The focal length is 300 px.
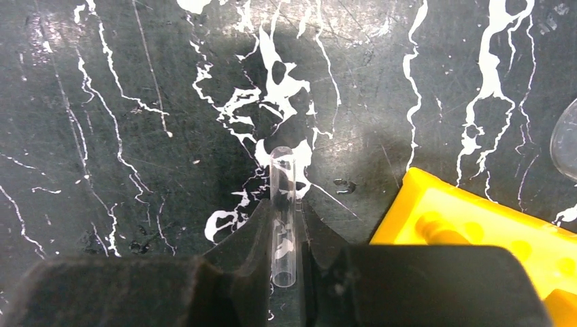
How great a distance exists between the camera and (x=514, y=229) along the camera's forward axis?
14.8 centimetres

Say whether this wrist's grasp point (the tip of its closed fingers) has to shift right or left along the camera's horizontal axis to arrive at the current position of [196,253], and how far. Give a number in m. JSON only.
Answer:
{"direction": "left", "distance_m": 0.043}

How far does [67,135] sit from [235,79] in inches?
3.29

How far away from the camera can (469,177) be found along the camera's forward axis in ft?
0.509

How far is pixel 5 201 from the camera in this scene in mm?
146

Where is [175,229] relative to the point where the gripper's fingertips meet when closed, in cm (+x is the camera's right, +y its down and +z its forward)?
(-5.3, 1.6, 0.7)

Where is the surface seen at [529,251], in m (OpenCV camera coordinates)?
(0.126, 0.045, 0.153)

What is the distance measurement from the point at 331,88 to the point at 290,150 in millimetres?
35

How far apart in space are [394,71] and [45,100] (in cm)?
15.7

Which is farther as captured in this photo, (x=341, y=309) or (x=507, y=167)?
(x=507, y=167)

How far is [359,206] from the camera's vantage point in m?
0.158

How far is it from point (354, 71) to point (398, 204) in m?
0.071

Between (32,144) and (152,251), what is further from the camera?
(152,251)

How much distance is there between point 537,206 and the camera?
0.164m

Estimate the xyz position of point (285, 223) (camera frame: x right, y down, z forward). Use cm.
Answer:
(-0.2, 2.8, 14.7)

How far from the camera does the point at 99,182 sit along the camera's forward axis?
0.145 m

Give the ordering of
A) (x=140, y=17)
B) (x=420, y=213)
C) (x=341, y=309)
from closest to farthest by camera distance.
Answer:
(x=341, y=309) < (x=140, y=17) < (x=420, y=213)

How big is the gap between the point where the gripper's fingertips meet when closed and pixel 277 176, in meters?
0.014

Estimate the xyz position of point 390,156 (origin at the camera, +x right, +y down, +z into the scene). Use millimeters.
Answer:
(51, -5, 148)

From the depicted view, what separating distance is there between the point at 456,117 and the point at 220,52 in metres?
0.116

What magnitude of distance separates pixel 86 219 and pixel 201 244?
2.35 inches

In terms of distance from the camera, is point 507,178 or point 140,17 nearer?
point 140,17

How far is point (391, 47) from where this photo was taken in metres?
0.130

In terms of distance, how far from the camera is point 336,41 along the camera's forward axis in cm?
12.8

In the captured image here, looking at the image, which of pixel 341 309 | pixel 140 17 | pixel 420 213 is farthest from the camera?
pixel 420 213

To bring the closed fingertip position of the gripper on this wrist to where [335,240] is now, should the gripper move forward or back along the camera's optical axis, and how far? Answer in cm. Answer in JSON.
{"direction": "back", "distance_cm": 6.0}

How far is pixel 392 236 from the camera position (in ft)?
0.497
